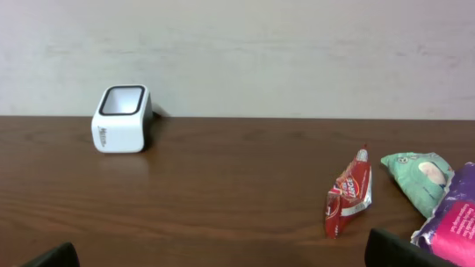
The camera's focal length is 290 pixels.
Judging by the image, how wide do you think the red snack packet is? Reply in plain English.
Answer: 0.045 m, roughly.
